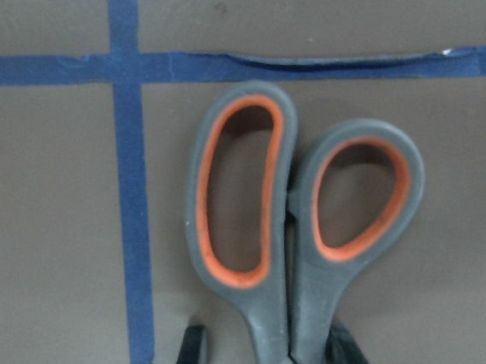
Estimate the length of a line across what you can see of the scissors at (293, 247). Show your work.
True size ≈ 6.6 cm
Opposite edges: (186, 192), (353, 278)
Size in pixels = √((353 - 186)² + (278 - 192)²) = 188 px
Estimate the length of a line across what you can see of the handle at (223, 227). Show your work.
True size ≈ 3.5 cm
Opposite edges: (186, 226), (283, 230)
Size in pixels = √((283 - 186)² + (230 - 226)²) = 97 px
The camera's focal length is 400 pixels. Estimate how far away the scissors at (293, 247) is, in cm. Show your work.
Distance = focal length × true size / size in pixels = 400 × 6.6 / 188 = 14.0 cm
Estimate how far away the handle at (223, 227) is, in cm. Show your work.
Distance = focal length × true size / size in pixels = 400 × 3.5 / 97 = 14.4 cm
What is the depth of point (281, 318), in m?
0.140
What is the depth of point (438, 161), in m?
0.139
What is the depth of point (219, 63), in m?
0.134
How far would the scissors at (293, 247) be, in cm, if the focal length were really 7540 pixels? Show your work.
Distance = focal length × true size / size in pixels = 7540 × 6.6 / 188 = 264.7 cm
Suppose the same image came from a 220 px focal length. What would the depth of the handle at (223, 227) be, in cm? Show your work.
Distance = focal length × true size / size in pixels = 220 × 3.5 / 97 = 7.9 cm
